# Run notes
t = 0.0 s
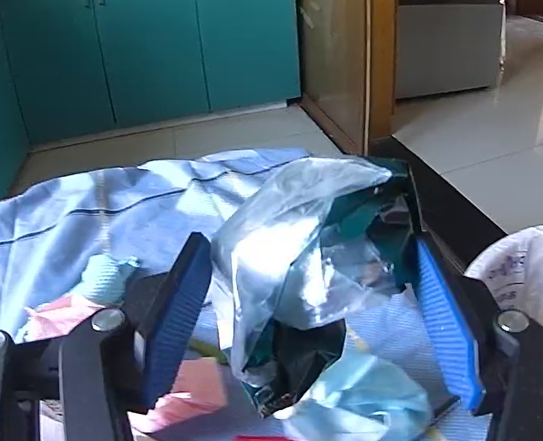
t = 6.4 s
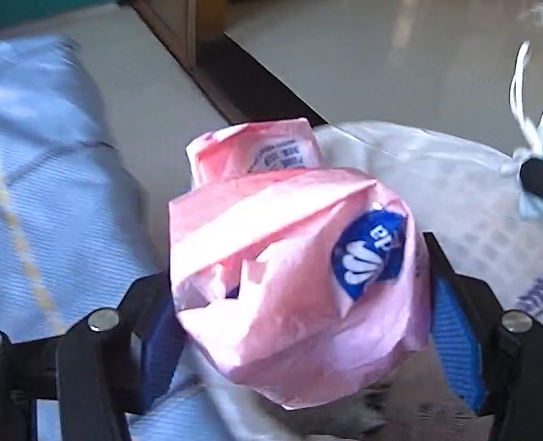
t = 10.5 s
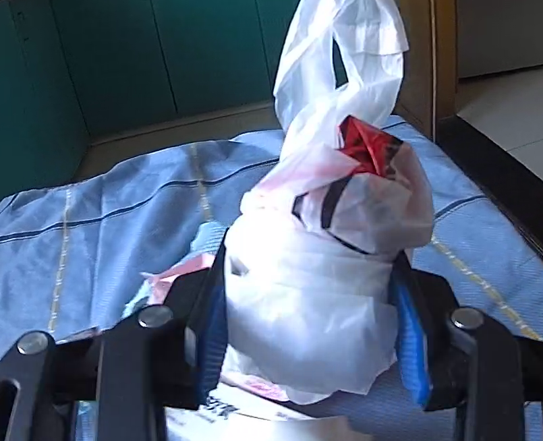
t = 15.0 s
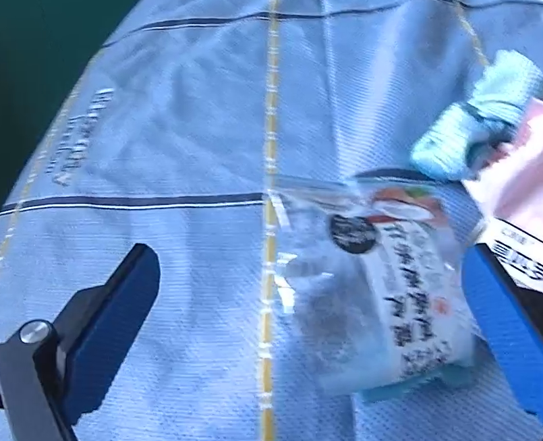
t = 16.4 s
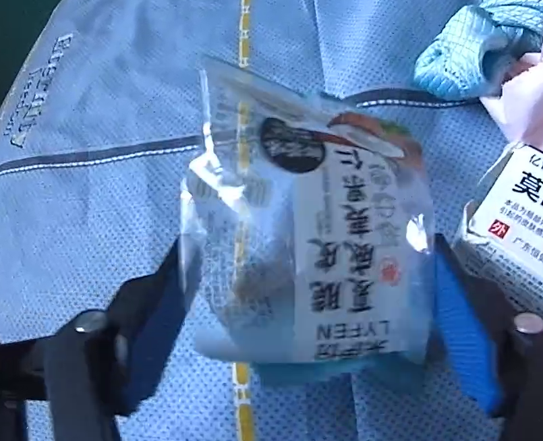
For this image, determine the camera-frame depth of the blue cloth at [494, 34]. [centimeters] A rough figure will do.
It's roughly 13cm from the lens.

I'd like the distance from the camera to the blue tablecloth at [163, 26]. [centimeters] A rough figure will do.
I'd estimate 21cm.

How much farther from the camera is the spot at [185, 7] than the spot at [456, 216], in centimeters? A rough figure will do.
About 8cm further away.

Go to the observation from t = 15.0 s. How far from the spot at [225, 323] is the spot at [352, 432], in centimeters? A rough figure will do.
I'd say 7cm.

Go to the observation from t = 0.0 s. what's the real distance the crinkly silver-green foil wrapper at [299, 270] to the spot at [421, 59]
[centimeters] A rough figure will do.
It's about 183cm.

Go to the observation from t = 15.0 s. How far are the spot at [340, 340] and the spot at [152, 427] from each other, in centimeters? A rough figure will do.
The distance is about 9cm.

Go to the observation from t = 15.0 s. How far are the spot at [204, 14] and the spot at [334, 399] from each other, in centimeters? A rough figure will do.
The distance is about 29cm.

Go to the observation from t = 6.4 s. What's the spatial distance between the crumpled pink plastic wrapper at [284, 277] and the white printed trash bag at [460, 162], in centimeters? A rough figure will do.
roughly 27cm

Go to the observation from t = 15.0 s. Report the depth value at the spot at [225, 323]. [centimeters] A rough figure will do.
The depth is 17cm.

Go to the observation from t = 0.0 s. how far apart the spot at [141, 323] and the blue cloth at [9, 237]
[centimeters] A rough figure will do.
Approximately 41cm.

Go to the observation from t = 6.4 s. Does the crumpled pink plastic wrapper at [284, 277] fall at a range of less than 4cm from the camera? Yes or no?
No

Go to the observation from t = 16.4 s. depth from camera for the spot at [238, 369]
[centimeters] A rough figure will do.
13cm or so.

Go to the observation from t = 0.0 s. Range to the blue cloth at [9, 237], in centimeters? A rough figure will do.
39cm from the camera.

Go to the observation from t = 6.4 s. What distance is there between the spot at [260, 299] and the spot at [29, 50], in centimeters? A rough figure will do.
Looks like 37cm.

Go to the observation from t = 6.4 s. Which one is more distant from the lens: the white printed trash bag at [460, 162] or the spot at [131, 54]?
the spot at [131, 54]

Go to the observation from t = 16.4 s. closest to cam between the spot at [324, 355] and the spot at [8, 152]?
The spot at [324, 355], by the look of it.

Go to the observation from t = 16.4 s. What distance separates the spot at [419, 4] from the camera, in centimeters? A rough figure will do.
It's 17cm away.

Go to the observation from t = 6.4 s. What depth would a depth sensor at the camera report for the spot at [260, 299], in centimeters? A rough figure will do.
8cm, roughly.

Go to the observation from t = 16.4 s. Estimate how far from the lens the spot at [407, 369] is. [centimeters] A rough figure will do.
Close to 12cm.

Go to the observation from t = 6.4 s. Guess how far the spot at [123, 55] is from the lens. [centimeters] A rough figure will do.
Depth: 125cm.

